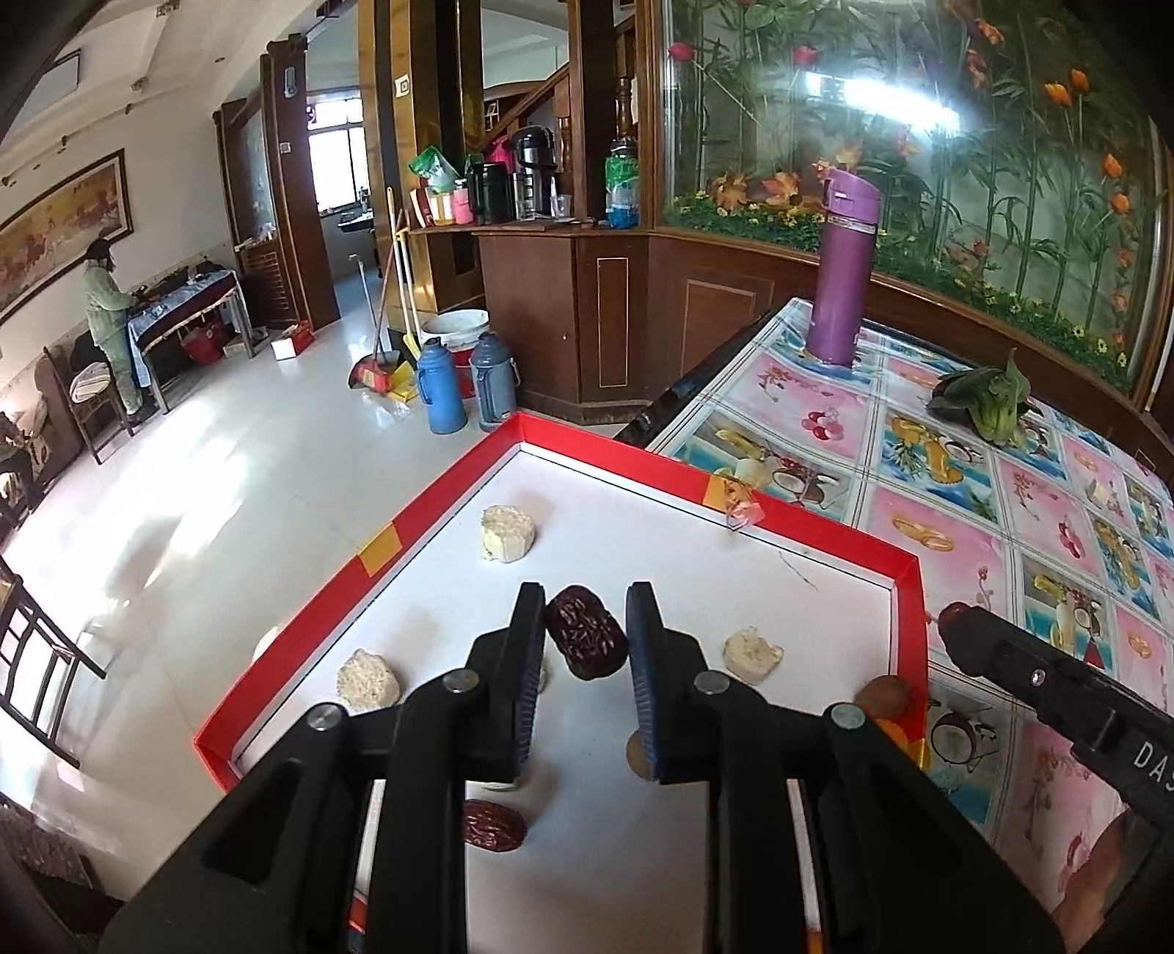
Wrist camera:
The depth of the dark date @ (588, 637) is 11.4 centimetres.
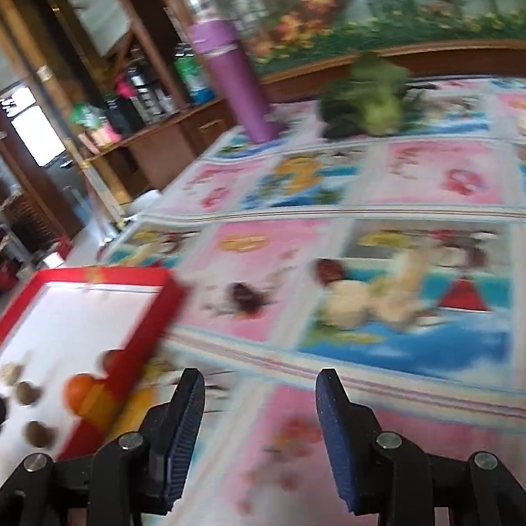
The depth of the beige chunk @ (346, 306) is 20.4 centimetres.
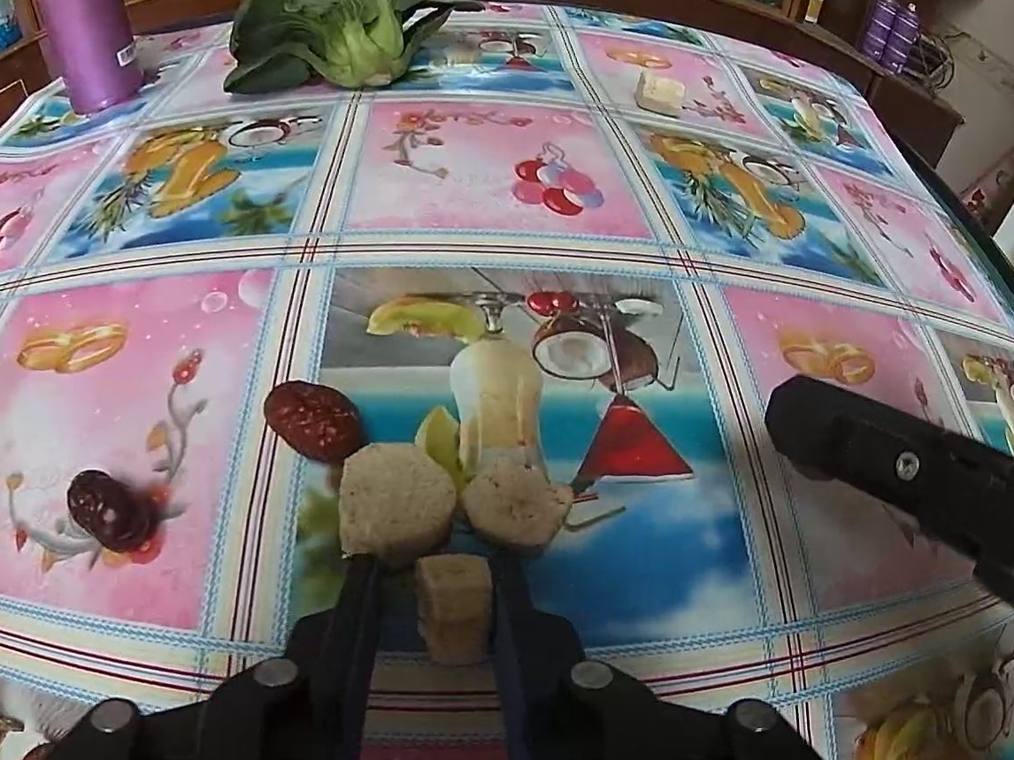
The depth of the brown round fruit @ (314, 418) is 13.8 centimetres.
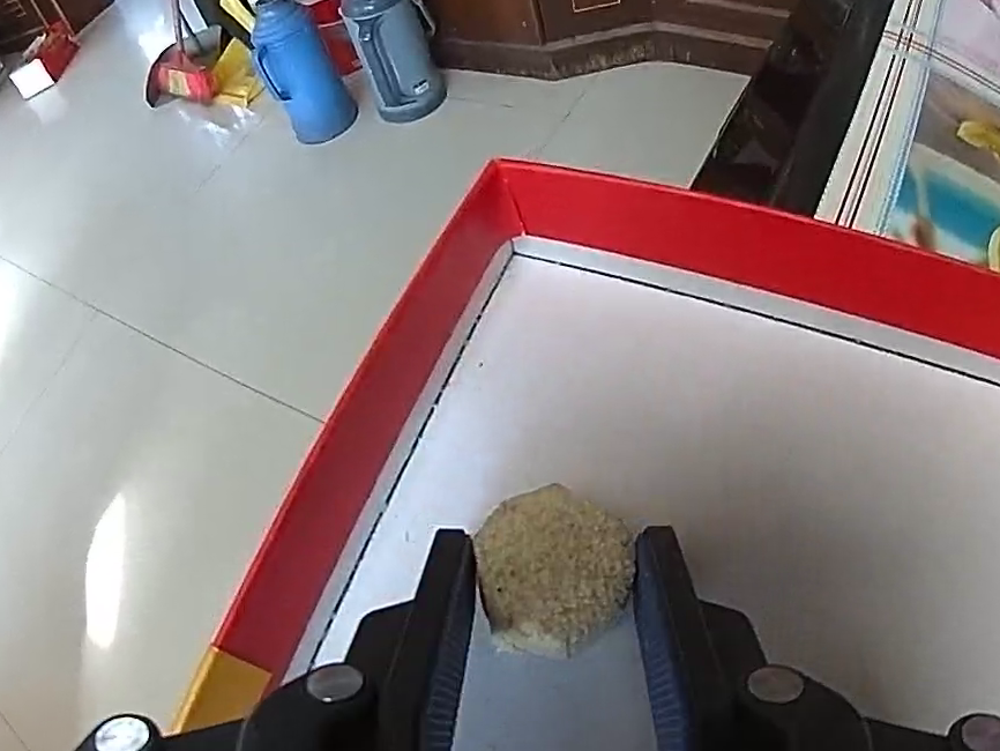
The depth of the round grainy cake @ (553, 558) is 11.3 centimetres.
